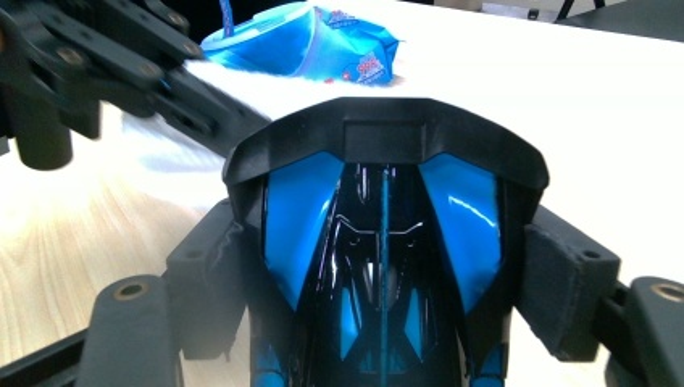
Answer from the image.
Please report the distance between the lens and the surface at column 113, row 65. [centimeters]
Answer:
The camera is 11.8 cm from the surface at column 113, row 65.
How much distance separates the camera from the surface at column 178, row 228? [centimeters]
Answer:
26.0 cm.
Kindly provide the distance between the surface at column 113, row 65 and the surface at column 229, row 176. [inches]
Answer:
Somewhere around 3.1 in.
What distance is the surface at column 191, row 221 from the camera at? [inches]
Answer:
10.3 in from the camera.
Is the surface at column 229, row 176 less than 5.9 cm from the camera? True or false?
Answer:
false
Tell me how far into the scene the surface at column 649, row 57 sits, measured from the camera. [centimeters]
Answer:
About 30.9 cm.
